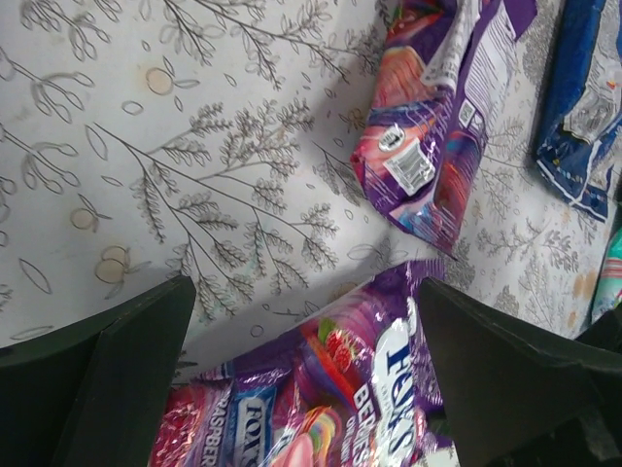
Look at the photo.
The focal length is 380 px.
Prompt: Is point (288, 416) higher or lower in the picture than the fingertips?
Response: Lower.

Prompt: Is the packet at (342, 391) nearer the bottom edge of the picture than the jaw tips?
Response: Yes.

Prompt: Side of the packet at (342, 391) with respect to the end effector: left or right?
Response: Right.

